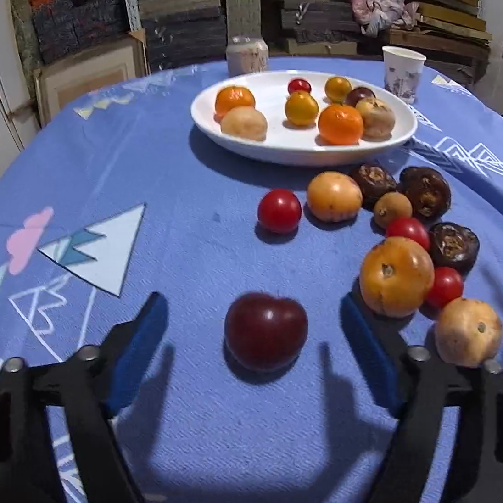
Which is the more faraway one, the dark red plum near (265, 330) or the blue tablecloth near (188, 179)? blue tablecloth
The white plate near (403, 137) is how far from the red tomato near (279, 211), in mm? 142
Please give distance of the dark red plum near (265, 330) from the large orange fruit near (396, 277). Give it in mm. 73
